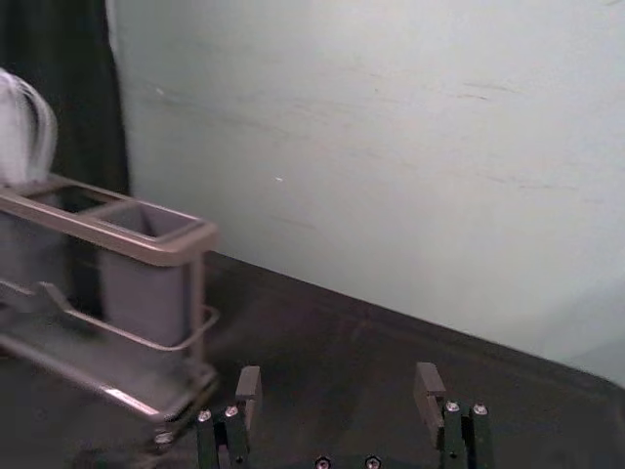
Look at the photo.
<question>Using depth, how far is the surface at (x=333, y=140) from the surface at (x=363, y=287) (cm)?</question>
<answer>32.9 cm</answer>
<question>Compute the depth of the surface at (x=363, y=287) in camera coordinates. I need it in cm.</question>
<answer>86.1 cm</answer>
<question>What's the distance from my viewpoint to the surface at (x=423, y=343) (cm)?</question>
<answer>44.7 cm</answer>
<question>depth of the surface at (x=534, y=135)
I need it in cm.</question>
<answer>63.8 cm</answer>
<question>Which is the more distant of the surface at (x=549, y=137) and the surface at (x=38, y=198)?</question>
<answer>The surface at (x=549, y=137)</answer>
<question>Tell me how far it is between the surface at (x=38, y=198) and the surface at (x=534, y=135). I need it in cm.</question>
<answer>69.3 cm</answer>
